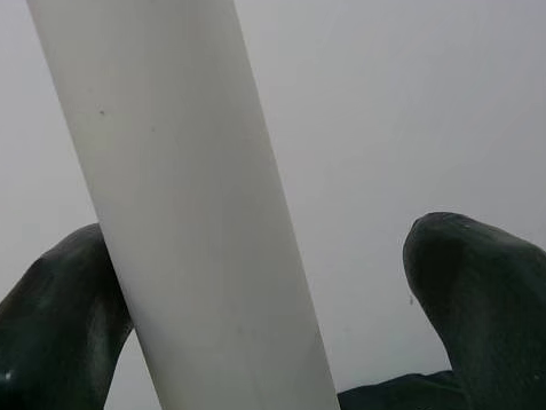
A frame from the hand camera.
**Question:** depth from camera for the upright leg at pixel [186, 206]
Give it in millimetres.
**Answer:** approx. 73 millimetres

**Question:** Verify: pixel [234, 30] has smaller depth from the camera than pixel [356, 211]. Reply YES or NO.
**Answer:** YES

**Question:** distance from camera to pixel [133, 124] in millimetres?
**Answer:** approx. 70 millimetres

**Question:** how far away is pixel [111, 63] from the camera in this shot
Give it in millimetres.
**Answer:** approx. 68 millimetres

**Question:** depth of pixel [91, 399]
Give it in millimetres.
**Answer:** approx. 71 millimetres

